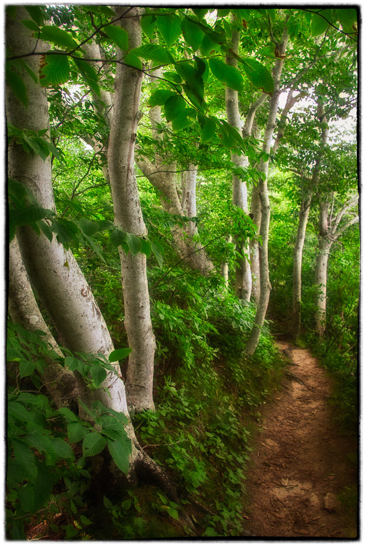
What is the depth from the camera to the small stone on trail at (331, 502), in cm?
260.4
